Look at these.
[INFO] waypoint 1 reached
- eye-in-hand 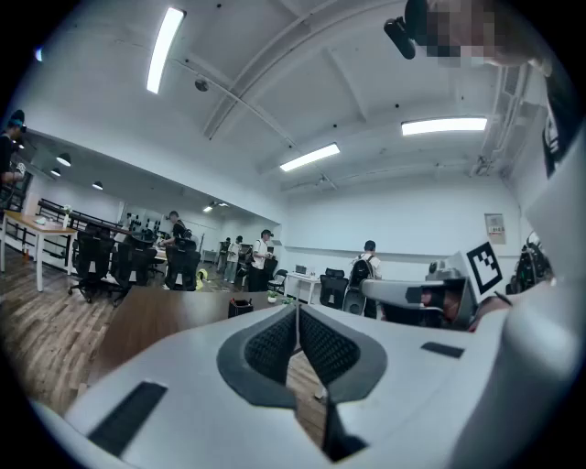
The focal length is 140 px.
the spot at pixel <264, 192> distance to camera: 3.79 metres.
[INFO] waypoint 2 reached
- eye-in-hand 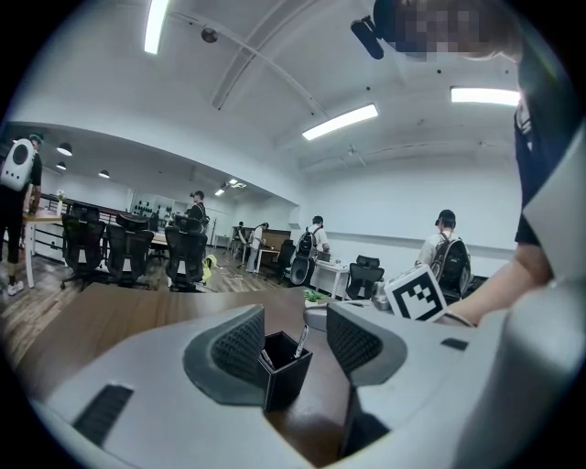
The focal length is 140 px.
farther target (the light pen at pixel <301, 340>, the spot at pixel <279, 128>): The spot at pixel <279, 128>.
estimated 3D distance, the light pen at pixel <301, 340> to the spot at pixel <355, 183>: 3.26 metres.
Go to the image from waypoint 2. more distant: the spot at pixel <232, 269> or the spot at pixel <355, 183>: The spot at pixel <232, 269>.
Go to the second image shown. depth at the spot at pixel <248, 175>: 2.72 metres.
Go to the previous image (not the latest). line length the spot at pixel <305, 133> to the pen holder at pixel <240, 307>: 2.94 metres.
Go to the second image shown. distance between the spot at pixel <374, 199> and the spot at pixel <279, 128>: 2.56 metres.
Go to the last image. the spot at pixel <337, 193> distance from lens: 3.14 metres.
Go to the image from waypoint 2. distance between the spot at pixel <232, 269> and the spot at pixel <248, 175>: 2.57 metres.
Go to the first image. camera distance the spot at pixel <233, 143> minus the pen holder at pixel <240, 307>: 2.24 metres.
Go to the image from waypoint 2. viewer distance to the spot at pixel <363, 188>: 2.73 metres.
